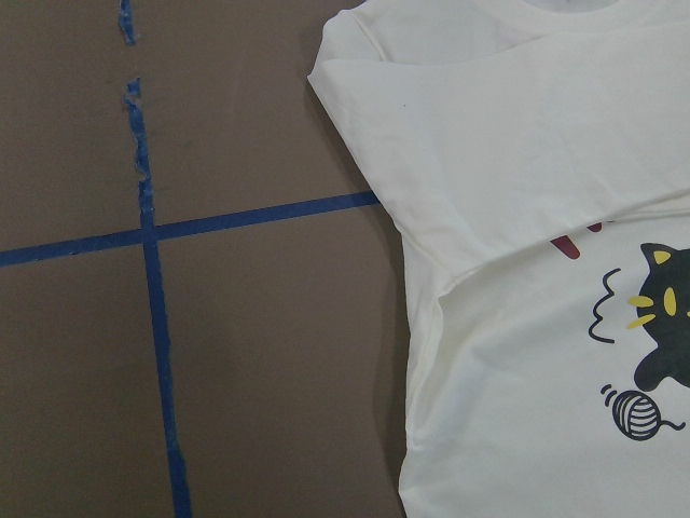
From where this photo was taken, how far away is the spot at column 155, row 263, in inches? approximately 12.8 in
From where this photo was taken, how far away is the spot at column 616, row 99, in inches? approximately 14.5 in
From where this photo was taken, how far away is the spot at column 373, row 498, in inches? approximately 11.9 in
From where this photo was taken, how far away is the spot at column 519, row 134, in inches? approximately 14.1 in
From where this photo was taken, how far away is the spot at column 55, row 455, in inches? approximately 11.7 in
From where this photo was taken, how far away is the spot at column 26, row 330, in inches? approximately 12.3 in
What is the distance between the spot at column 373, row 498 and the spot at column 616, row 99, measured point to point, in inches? approximately 12.9 in
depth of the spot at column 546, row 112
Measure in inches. approximately 14.3 in
